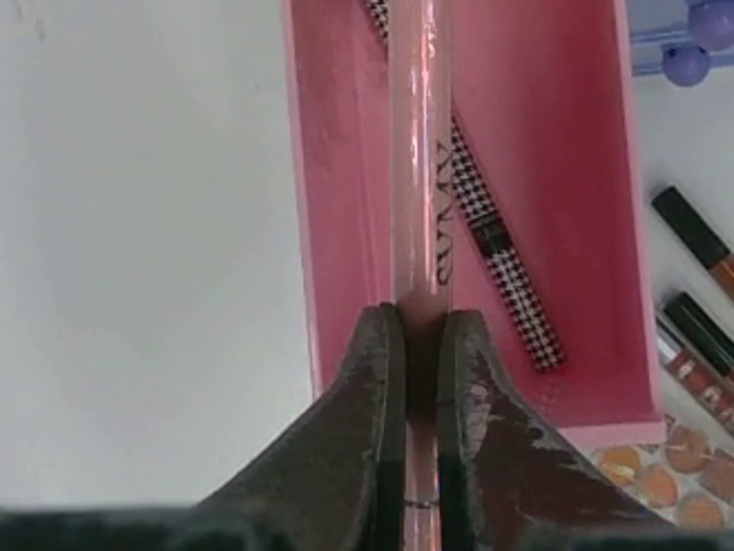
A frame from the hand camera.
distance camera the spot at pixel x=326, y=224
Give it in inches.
Looks like 9 in.
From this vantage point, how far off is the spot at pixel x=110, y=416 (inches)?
It's about 19 in away.
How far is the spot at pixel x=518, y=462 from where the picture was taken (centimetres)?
Roughly 8 cm from the viewpoint.
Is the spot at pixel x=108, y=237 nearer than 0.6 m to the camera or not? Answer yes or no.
Yes
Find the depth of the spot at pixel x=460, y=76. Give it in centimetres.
Roughly 27 cm.
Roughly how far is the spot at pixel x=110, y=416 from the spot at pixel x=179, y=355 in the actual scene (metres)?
About 0.04 m.
